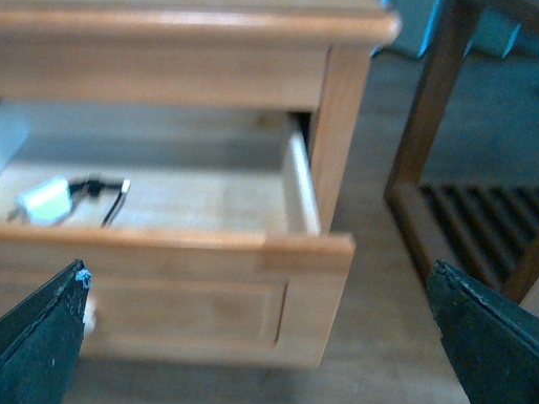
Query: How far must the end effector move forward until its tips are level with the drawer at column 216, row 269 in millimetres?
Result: approx. 133 mm
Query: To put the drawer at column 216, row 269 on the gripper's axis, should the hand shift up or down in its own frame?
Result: down
